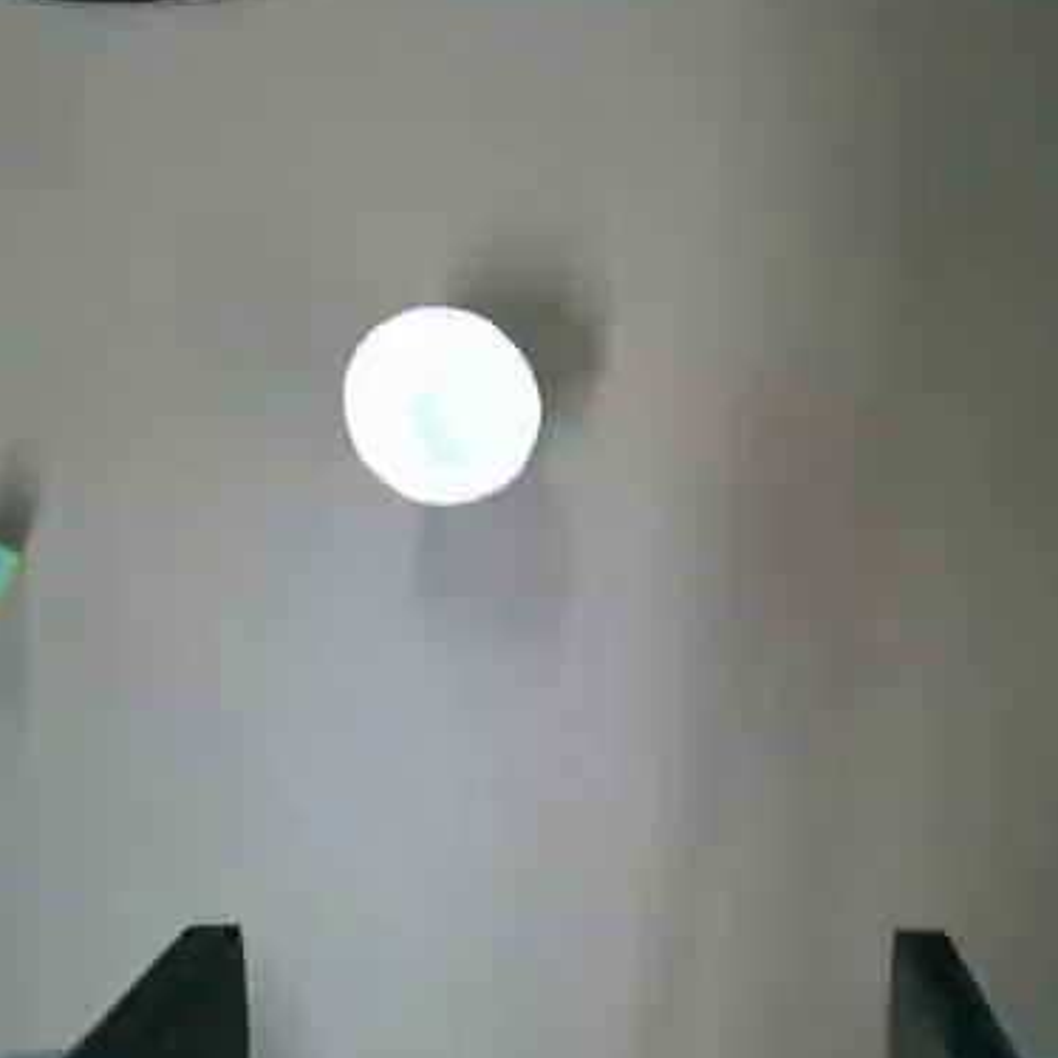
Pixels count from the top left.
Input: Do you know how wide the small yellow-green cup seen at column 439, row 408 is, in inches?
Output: Approximately 3.0 in.
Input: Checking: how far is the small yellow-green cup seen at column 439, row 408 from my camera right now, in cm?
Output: Approximately 42.3 cm.
